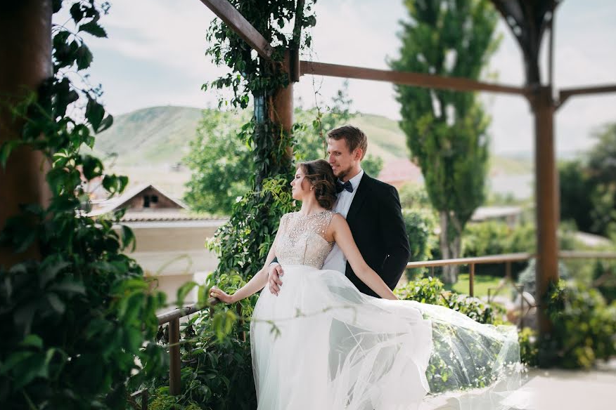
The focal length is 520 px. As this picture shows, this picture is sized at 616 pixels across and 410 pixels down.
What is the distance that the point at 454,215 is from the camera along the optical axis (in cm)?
974

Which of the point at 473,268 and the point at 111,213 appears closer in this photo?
the point at 111,213

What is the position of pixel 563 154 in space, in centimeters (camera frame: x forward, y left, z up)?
(482, -234, 46)

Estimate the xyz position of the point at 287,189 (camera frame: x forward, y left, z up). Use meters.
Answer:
(2.74, 0.11, 0.08)

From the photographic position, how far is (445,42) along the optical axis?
9713mm

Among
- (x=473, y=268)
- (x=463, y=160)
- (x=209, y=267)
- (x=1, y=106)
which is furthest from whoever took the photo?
(x=209, y=267)

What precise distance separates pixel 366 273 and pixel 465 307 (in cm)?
219

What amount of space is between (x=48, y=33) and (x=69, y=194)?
1.35 feet

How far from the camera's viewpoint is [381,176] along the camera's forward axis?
9.72 metres

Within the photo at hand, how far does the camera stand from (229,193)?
1475 cm

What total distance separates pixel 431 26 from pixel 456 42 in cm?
72

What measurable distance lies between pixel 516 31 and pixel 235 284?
361 centimetres

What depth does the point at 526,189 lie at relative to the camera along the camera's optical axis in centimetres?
811

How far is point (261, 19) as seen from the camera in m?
2.78

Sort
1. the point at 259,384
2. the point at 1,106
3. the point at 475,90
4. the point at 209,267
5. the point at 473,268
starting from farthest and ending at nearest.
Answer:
the point at 209,267 > the point at 473,268 > the point at 475,90 > the point at 259,384 > the point at 1,106

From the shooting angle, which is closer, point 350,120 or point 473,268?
point 473,268

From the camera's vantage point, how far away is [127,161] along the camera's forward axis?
13.8 metres

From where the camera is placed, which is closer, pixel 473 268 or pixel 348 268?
pixel 348 268

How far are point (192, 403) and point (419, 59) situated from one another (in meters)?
9.33

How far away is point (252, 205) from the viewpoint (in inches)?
112

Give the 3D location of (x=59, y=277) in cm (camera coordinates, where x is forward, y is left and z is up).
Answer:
(124, 59, -17)

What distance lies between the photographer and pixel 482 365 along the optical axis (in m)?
2.30

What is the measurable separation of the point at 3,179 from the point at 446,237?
9.44 m
